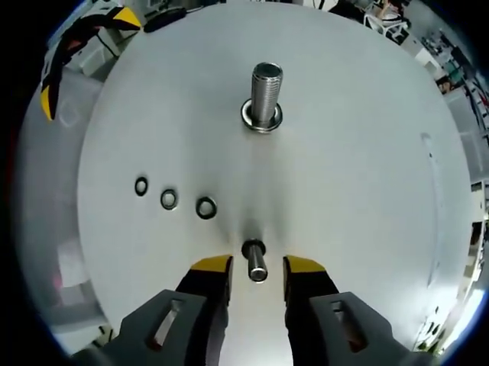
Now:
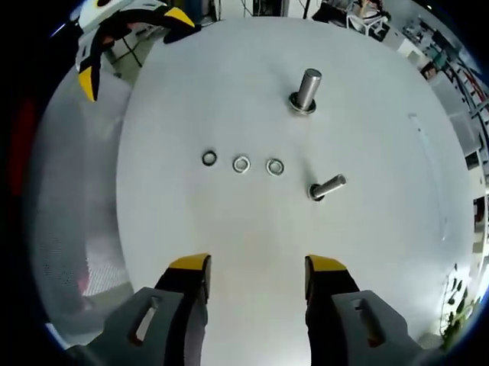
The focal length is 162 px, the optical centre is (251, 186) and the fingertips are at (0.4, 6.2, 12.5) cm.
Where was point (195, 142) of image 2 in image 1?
[133, 165]
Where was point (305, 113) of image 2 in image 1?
[264, 130]
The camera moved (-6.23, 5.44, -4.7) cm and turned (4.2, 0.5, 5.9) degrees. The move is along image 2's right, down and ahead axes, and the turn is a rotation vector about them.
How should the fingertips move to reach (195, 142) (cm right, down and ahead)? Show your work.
Match in image 1: (133, 165)
Lens distortion: too large to triangulate
Depth by eye ~ 18.7 cm
Right of the camera ~ -6.8 cm
Down from the camera ~ -5.3 cm
Offset = (right, down, depth) - fingertips = (-6.8, -5.3, 18.7) - (0.4, 6.2, 12.5) = (-7.2, -11.5, 6.2) cm
If I closed now, would that point be between the fingertips? no
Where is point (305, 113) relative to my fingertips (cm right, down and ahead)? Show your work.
Match in image 1: (264, 130)
Lens distortion: too large to triangulate
Depth by eye ~ 17.9 cm
Right of the camera ~ 6.7 cm
Down from the camera ~ -9.1 cm
Offset = (right, down, depth) - fingertips = (6.7, -9.1, 17.9) - (0.4, 6.2, 12.5) = (6.3, -15.3, 5.4) cm
If I closed now, would that point be between the fingertips? no
